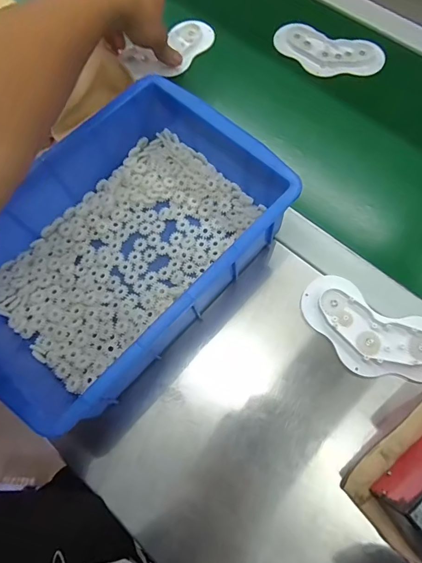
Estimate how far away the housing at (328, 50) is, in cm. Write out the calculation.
Edges: (272, 39), (383, 67)
Physical size: about 15.7 cm
Size in pixels = sqrt((383 - 272)^2 + (67 - 39)^2) = 114 px
Focal length: about 370 px
Distance from the camera = focal length * physical size / size in pixels = 370 * 15.7 / 114 = 51.0 cm
